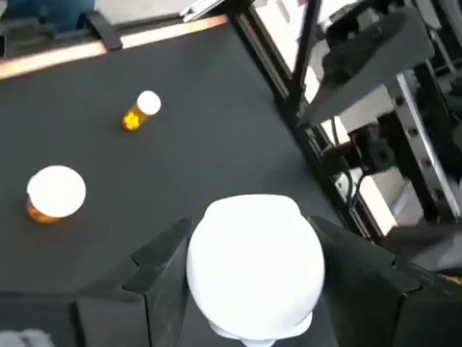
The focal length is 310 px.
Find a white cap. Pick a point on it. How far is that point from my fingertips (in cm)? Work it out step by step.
Where the fingertips would meet: at (249, 227), depth ≈ 10.9 cm
White cap: at (56, 186), depth ≈ 27.6 cm
Forward = object depth - fingertip depth = 27.6 - 10.9 = 16.7 cm
Right of the fingertips ≈ -15.6 cm
Down from the fingertips ≈ -0.8 cm
Distance = √(forward² + right² + down²) = √(16.7² + (-15.6)² + (-0.8)²) = 22.9 cm
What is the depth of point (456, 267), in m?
0.171
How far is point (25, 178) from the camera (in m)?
0.320
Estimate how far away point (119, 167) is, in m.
0.384
